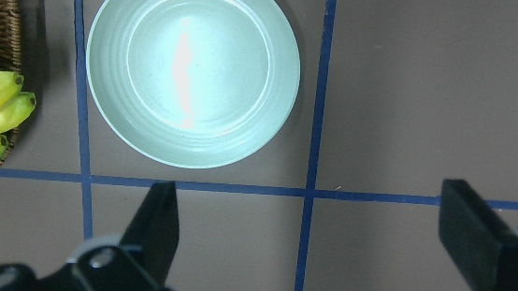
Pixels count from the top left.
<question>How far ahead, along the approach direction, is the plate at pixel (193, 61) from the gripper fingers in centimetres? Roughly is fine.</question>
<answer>Looking down the gripper's axis, the fingertips are behind the plate by 27 cm.</answer>
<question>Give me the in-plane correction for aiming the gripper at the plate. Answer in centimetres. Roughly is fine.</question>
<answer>In the plane at right angles to the fingers, the tool must move to align with the plate by 10 cm left and 0 cm up.</answer>
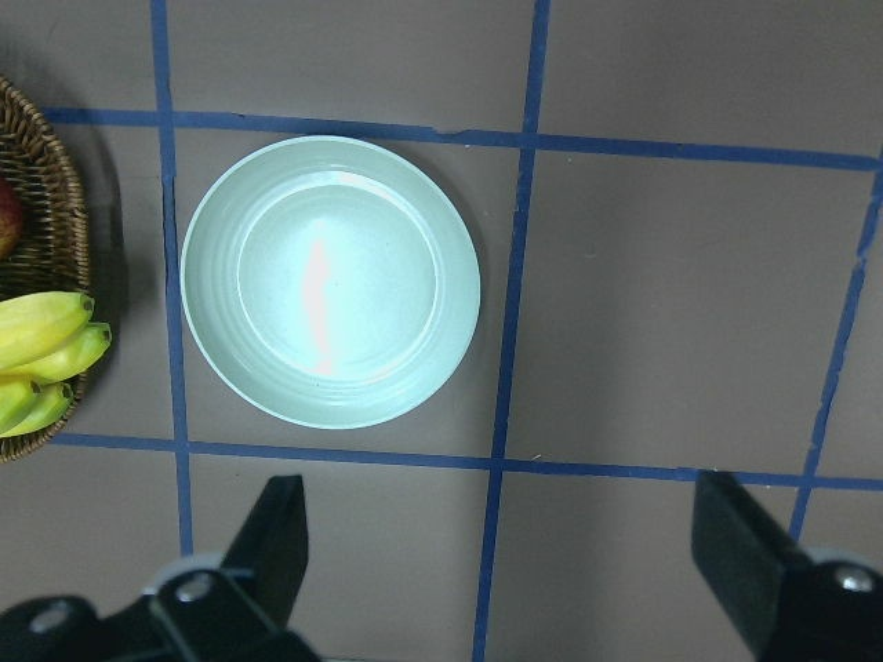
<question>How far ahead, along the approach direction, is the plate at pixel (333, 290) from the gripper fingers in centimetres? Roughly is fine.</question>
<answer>Looking down the gripper's axis, the fingertips are behind the plate by 29 cm.</answer>
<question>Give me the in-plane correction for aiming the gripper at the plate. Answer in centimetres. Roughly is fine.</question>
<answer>In the plane at right angles to the fingers, the tool must move to align with the plate by 10 cm left and 1 cm up.</answer>
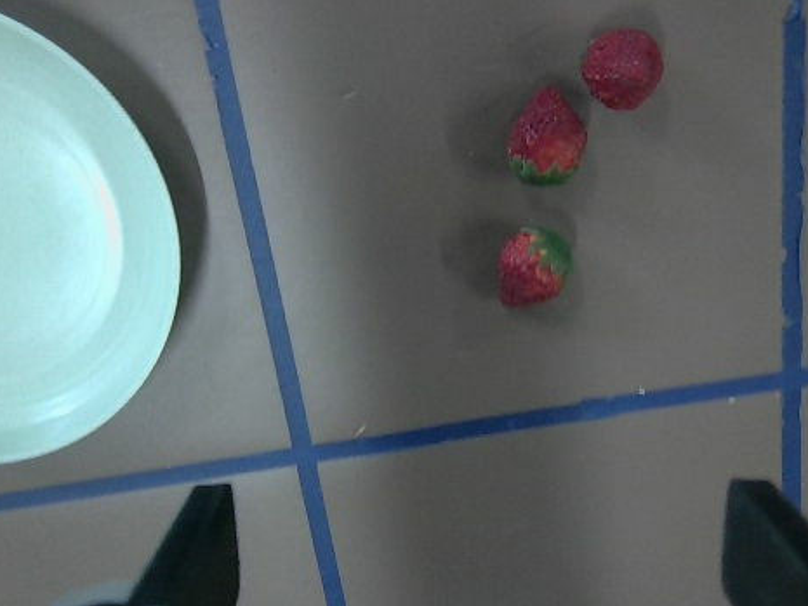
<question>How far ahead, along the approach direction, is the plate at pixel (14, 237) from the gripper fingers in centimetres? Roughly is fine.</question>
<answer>Looking down the gripper's axis, the fingertips are behind the plate by 19 cm.</answer>
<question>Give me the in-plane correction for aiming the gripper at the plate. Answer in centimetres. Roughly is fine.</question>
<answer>In the plane at right angles to the fingers, the tool must move to align with the plate by 19 cm left and 3 cm up.</answer>
